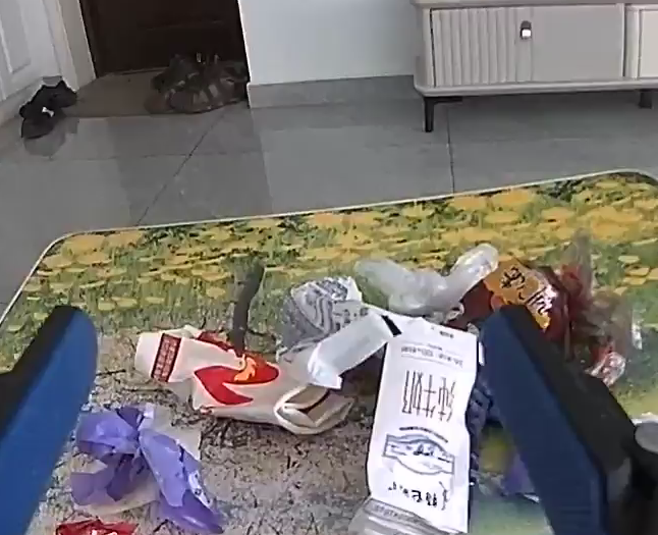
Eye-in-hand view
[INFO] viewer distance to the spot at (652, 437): 0.078 metres
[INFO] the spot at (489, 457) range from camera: 0.325 metres
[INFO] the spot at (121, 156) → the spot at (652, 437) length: 2.032 metres
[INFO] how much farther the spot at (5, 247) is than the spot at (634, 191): 0.967 metres
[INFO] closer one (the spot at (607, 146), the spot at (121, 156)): the spot at (607, 146)
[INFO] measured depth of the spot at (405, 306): 0.417 metres
